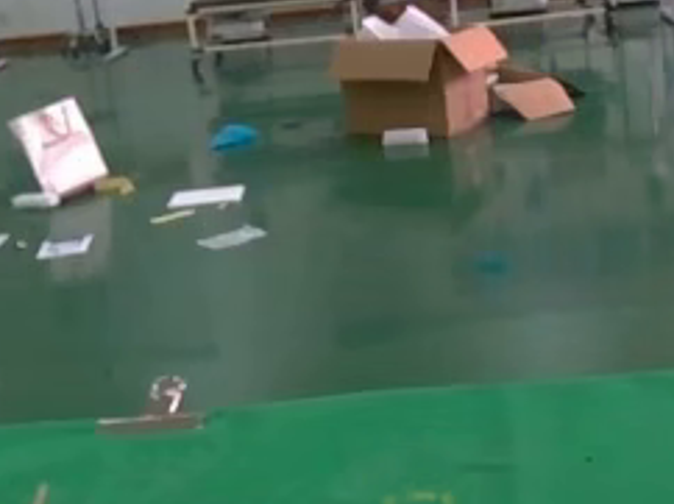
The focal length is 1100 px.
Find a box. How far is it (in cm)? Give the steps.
Position in the image: (399, 82)
Endpoints: (342, 91), (486, 80)
Size in pixels = sqrt((486 - 342)**2 + (91 - 80)**2) = 144 px
Physical size ~ 58.9 cm
Depth = focal length * physical size / size in pixels = 1100 * 58.9 / 144 = 449.9 cm
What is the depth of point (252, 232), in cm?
364.4
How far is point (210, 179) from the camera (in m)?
4.247
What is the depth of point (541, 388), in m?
0.757
